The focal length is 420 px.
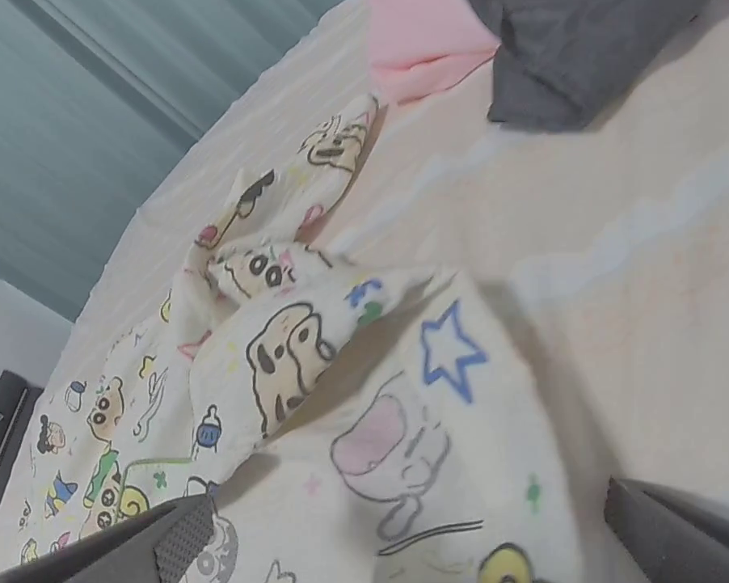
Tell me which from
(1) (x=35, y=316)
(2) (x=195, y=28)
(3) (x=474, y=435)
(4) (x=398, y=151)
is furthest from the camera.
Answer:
(1) (x=35, y=316)

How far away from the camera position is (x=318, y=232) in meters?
0.222

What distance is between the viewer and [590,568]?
0.066m

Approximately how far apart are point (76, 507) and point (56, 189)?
6.305 ft

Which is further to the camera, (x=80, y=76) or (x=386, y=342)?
(x=80, y=76)

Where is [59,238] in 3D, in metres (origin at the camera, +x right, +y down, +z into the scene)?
(-1.549, -0.261, 1.861)

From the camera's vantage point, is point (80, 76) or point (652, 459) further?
point (80, 76)

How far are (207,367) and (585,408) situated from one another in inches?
5.38

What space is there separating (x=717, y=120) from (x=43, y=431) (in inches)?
23.60

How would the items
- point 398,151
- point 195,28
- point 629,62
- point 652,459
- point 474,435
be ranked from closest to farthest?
point 652,459 < point 474,435 < point 629,62 < point 398,151 < point 195,28

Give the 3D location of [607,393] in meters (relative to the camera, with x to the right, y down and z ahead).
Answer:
(0.054, 0.023, 0.084)

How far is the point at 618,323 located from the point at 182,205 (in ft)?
2.209

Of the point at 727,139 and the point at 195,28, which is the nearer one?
the point at 727,139

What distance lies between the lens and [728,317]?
71 millimetres

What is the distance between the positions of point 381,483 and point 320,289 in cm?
6.5

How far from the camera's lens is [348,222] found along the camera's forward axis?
8.13 inches

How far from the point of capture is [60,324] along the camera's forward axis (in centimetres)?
226.2

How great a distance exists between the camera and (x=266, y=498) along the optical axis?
129 millimetres

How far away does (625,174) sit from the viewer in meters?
0.110

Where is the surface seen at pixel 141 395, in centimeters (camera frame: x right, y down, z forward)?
(-15.1, 6.9, 26.3)

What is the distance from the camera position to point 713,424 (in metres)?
0.064

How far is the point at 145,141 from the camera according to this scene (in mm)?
1503

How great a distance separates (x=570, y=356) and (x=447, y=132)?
0.446 feet
